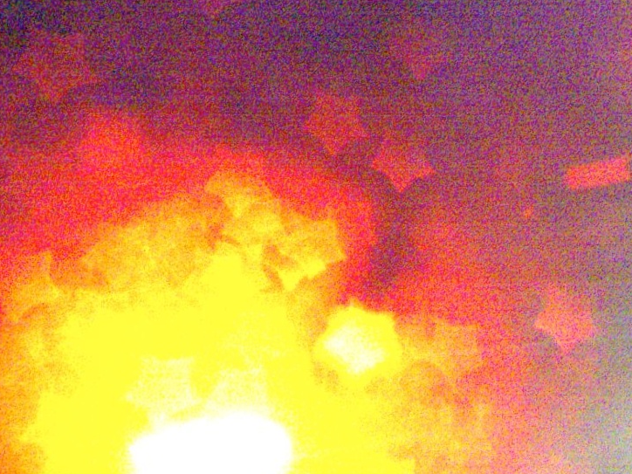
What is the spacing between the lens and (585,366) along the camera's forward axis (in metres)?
10.2

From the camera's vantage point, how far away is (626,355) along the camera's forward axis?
11.1 metres

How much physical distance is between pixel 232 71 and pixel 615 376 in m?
47.0

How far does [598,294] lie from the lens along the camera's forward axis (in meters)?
27.5

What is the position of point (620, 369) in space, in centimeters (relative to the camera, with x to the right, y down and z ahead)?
(360, 151, 984)

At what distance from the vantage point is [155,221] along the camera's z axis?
286 centimetres

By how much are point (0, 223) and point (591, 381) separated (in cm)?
777

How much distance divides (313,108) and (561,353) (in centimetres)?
2155

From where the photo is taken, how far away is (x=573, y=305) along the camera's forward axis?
23.2m

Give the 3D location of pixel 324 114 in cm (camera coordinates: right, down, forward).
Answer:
(37, -430, 3220)

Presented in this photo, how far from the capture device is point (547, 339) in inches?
510

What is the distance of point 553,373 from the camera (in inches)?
379

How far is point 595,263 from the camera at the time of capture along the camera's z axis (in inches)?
1221

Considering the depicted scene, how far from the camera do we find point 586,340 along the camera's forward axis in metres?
13.0

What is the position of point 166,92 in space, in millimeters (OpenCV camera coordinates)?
(-5135, -4867, 31588)
